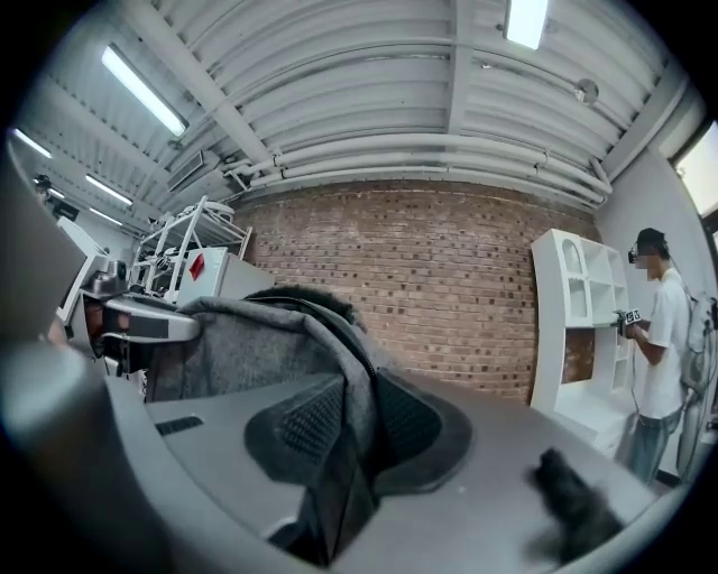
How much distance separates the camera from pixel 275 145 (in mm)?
1526

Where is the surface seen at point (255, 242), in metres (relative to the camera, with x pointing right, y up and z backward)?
(-1.184, 0.484, -1.662)

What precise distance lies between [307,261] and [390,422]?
4.844 ft

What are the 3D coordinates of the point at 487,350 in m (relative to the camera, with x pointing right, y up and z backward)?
(0.877, -0.450, -0.993)

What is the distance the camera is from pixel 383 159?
48.85 inches

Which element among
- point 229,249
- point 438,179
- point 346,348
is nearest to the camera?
point 346,348

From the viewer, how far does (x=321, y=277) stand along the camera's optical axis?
1.377 metres

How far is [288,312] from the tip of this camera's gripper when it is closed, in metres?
0.067

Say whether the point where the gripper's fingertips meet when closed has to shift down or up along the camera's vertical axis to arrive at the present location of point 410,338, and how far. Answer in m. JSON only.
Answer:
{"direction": "down", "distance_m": 0.307}

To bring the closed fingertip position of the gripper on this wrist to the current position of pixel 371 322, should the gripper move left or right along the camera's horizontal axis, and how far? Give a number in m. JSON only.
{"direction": "right", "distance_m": 0.075}

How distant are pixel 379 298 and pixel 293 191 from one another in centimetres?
160.0

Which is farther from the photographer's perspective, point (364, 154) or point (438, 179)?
point (438, 179)

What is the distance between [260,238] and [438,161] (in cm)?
189.4

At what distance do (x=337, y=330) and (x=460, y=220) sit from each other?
1531mm

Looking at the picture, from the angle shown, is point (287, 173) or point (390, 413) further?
point (287, 173)

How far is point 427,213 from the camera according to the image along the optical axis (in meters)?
1.331

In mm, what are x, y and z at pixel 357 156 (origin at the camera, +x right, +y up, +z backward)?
(-46, 1155, -1288)

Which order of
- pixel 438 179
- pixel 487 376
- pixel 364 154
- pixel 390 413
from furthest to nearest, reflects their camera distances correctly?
pixel 438 179 → pixel 364 154 → pixel 487 376 → pixel 390 413

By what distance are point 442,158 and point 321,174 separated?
1109 millimetres

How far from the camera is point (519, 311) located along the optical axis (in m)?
0.995

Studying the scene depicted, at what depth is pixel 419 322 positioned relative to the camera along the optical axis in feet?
3.749

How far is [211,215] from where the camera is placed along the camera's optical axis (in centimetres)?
120.0

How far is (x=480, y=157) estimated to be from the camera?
3.397ft

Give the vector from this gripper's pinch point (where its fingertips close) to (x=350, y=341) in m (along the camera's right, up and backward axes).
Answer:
(-0.001, 0.015, -0.008)

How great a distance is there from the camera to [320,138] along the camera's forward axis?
4.717 feet

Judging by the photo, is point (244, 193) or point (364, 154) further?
point (244, 193)

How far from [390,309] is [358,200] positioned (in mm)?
1063
